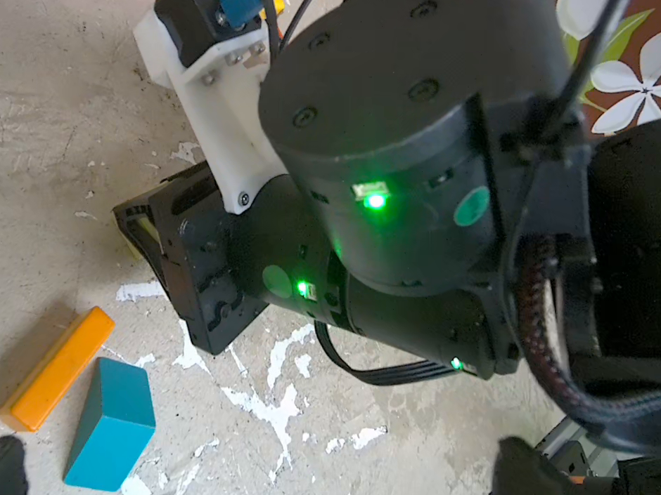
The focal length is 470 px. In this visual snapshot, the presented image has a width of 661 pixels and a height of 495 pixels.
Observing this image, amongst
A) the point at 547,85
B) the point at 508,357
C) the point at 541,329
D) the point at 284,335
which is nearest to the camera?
the point at 547,85

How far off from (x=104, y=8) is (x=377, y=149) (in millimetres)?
305

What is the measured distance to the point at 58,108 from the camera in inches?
10.43

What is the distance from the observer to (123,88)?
30.3cm

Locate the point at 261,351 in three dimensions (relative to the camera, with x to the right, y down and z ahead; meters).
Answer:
(-0.051, 0.066, 0.333)

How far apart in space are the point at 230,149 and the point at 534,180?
12.4 centimetres

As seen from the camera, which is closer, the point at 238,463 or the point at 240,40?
the point at 240,40

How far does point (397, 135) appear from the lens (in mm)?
98

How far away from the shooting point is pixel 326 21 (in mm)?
124

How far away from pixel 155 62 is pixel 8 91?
12.7 cm

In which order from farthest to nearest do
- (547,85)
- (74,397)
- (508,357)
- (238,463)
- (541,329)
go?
(238,463) > (74,397) > (508,357) > (541,329) > (547,85)

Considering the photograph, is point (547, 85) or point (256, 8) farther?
point (256, 8)

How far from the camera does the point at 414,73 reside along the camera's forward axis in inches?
4.11

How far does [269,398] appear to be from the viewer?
1.077ft

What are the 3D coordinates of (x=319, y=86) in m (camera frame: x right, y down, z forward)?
(-0.003, -0.037, 0.114)

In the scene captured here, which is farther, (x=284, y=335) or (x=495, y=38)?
(x=284, y=335)

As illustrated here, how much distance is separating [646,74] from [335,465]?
2.197 ft

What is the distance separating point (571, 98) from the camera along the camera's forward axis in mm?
94

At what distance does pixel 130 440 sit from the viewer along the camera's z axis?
23.3cm

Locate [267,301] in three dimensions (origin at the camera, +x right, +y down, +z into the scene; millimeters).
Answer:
(-29, 22, 211)

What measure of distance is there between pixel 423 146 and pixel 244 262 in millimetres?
121

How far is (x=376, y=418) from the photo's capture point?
39.9 centimetres

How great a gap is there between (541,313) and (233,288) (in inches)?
5.02
